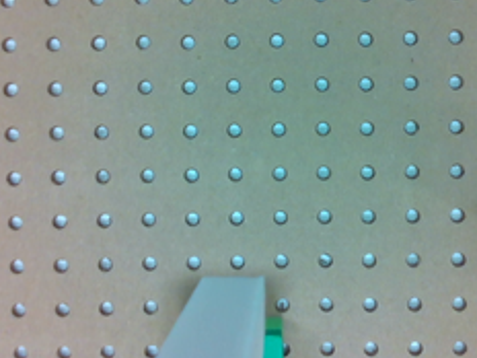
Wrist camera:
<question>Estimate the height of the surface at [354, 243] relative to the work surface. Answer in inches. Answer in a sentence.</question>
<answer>Its height is 0.0 inches.</answer>
